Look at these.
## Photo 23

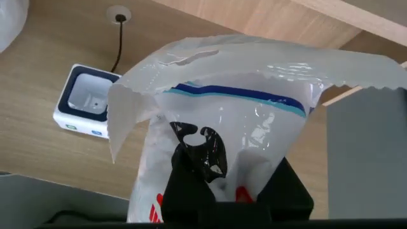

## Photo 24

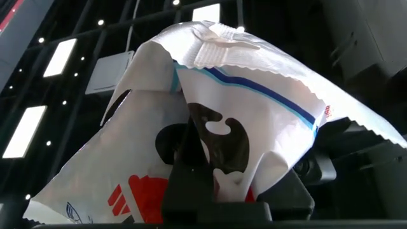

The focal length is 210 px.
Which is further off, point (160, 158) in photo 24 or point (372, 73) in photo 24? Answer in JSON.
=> {"answer": "point (372, 73) in photo 24"}
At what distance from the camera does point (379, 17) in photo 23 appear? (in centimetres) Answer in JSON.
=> {"answer_cm": 23.7}
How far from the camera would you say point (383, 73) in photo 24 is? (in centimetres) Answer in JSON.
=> {"answer_cm": 17.8}
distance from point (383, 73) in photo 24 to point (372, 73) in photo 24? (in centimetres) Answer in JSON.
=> {"answer_cm": 0.7}
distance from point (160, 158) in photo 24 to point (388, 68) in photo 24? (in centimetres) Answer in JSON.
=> {"answer_cm": 20.4}
